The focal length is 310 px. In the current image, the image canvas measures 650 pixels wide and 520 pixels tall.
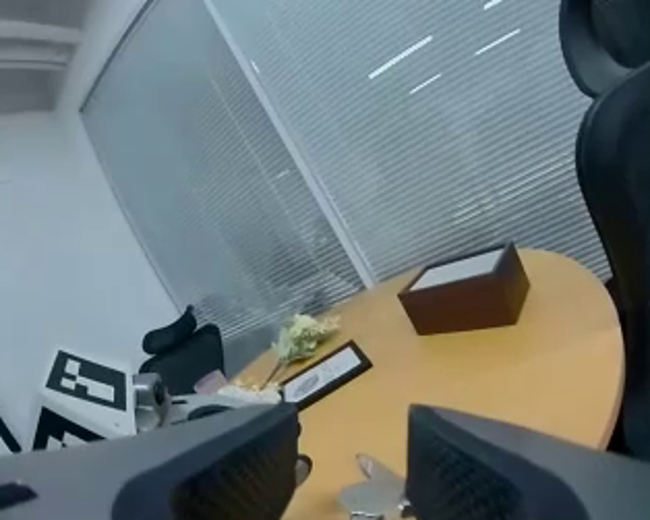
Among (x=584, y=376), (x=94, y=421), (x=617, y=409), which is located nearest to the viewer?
(x=94, y=421)

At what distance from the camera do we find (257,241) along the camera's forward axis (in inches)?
50.90

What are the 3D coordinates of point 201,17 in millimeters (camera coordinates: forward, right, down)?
(1059, -526, -993)

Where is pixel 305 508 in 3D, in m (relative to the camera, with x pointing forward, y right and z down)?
(0.316, -0.028, 0.294)

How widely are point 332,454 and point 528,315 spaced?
1.169 ft

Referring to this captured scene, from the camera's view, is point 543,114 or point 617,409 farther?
point 543,114

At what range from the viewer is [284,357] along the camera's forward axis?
793 millimetres

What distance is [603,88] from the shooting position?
0.229 metres

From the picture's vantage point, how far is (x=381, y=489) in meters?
0.273

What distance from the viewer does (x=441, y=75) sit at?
0.807 m

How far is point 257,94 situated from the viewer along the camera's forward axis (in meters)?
1.055

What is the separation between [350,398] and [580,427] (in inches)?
13.88

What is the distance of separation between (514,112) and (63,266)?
2049mm

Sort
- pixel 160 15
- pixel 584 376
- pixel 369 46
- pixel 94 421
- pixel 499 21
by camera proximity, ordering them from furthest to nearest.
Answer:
pixel 160 15
pixel 369 46
pixel 499 21
pixel 584 376
pixel 94 421

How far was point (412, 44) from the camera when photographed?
31.85 inches

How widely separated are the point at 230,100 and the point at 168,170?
486 mm

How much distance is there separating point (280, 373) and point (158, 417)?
0.593 m

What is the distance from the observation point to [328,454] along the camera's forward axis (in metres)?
0.394

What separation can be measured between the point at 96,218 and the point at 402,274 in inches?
64.30

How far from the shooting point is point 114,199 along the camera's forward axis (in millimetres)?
1611

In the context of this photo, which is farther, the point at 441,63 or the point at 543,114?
the point at 441,63

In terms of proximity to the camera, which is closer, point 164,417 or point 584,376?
point 164,417

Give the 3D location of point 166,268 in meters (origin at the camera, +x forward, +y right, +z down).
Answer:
(1.605, -0.855, 0.047)
